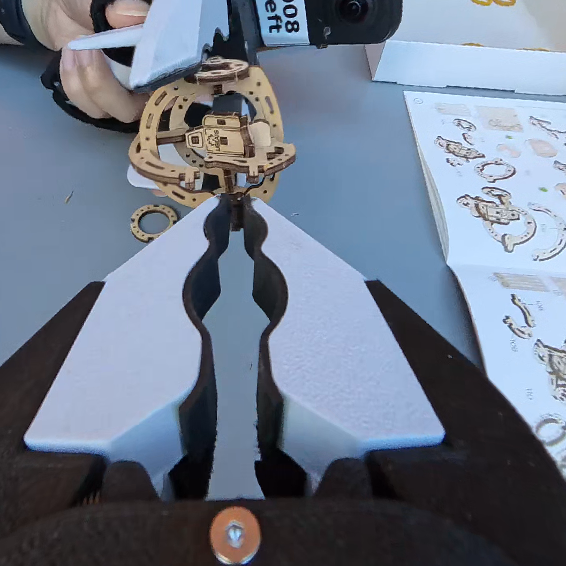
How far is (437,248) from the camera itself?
25.1 cm

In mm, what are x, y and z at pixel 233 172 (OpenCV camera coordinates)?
(-17, -37, 138)

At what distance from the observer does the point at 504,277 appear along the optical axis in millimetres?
239

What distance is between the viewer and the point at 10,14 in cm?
24.6

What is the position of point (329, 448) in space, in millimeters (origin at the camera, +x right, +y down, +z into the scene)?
(6, 25, 71)

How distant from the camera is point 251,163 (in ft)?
0.443

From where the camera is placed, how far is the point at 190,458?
17.8cm

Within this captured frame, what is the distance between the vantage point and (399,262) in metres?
0.241

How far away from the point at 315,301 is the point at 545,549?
0.050 metres

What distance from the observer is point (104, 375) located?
74 millimetres

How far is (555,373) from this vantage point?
0.689ft

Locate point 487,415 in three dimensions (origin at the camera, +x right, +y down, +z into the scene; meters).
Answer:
(0.031, 0.020, 0.074)

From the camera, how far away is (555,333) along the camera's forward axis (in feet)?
0.719
